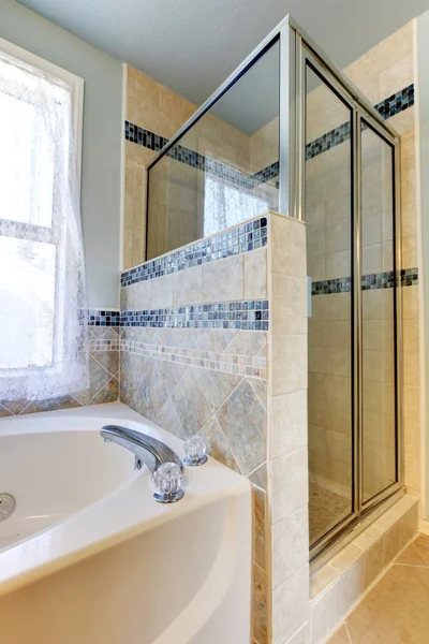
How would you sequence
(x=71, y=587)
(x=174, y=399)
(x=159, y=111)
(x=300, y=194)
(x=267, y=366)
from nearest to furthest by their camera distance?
(x=71, y=587), (x=267, y=366), (x=300, y=194), (x=174, y=399), (x=159, y=111)

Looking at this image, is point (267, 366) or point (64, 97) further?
point (64, 97)

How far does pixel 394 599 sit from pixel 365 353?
0.83m

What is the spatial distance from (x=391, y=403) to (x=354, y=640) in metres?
0.89

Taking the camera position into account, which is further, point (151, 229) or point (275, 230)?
point (151, 229)

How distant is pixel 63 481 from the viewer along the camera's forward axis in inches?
45.8

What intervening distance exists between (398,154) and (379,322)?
84 centimetres

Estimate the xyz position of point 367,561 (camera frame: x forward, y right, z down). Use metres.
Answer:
(0.99, 0.51, 0.80)

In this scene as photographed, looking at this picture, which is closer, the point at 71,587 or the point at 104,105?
the point at 71,587

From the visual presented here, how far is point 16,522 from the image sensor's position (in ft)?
3.53

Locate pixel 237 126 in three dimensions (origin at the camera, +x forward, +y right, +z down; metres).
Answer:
(1.34, 0.10, -0.88)

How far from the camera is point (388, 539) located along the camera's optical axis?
1100 mm

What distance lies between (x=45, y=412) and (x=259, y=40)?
209 cm

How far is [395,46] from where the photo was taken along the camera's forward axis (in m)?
1.50

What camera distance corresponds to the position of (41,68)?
136cm

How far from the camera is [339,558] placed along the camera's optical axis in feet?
3.12

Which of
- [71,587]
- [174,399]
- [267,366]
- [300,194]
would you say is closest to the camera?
[71,587]

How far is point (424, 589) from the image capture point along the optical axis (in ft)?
3.29

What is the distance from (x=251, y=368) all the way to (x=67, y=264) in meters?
1.03

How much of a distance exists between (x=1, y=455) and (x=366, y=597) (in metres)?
1.34

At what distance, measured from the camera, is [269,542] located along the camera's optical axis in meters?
0.72

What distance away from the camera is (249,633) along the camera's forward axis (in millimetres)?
735

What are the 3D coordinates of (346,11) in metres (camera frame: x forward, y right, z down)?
(1.35, 0.60, -1.41)
